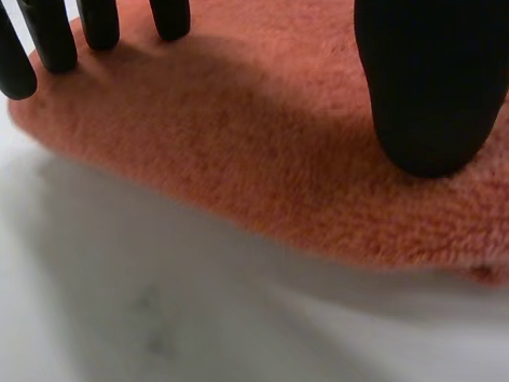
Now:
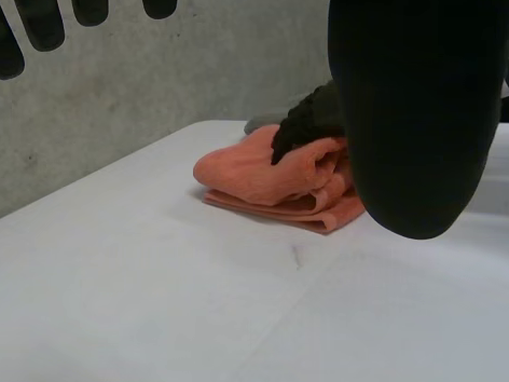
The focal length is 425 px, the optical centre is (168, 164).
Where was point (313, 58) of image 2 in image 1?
out of view
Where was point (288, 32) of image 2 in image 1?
out of view
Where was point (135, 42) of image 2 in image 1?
out of view
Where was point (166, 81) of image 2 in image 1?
out of view
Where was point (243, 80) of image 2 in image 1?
out of view
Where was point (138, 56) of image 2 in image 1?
out of view
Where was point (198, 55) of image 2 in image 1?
out of view
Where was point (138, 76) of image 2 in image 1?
out of view
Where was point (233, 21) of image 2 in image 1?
out of view
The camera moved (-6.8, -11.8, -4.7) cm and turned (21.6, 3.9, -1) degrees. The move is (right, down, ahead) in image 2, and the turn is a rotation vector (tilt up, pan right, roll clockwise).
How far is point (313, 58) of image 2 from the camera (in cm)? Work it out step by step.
Match in image 1: out of view, so can't triangulate
Estimated depth ≈ 139.9 cm
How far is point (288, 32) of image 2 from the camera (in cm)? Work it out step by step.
Match in image 1: out of view, so can't triangulate
Estimated depth ≈ 128.4 cm
